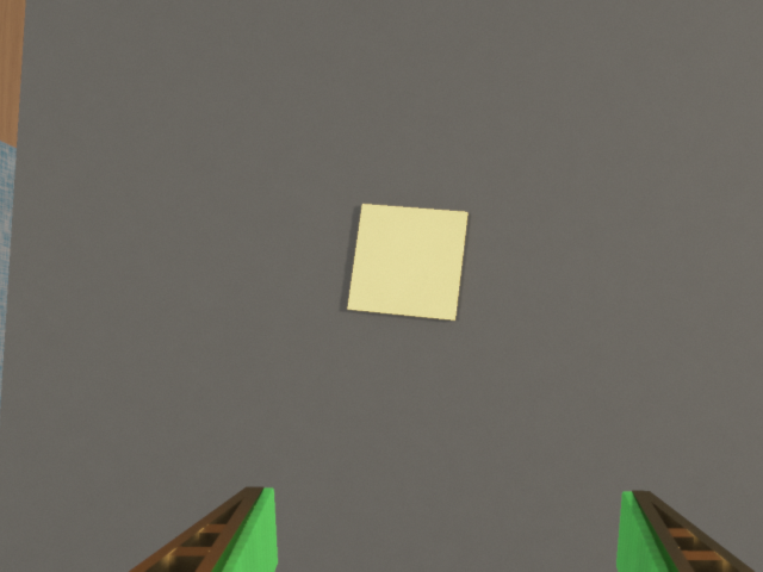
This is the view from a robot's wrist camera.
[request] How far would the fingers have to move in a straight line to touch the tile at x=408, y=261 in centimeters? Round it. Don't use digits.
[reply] Twenty-seven centimetres.
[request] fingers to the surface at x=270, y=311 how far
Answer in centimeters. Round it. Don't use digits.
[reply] Twenty-nine centimetres.
